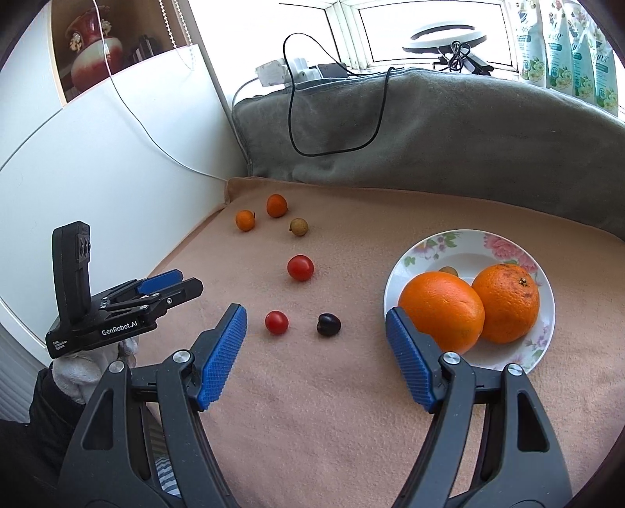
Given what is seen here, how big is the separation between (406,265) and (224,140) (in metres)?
0.47

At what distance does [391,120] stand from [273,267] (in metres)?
0.26

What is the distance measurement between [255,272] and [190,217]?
0.790 feet

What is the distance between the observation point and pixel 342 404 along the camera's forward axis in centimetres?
17.4

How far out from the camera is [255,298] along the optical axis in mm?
298

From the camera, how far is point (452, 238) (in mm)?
243

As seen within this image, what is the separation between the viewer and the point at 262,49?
0.46 meters

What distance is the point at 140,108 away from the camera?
0.987ft

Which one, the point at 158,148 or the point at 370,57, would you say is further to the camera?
the point at 370,57

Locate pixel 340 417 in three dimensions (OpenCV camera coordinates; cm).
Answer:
(2.2, 14.4, 16.5)

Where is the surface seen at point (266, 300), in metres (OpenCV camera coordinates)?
(-0.059, 0.067, 0.291)

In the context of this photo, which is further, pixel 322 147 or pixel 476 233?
pixel 322 147

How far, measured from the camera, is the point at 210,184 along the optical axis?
485mm

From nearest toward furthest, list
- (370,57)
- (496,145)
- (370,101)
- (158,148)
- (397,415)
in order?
(397,415), (496,145), (370,101), (158,148), (370,57)

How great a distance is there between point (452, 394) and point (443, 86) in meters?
0.31

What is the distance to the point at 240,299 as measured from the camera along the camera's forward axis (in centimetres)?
30.2

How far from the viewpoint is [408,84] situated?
0.24m
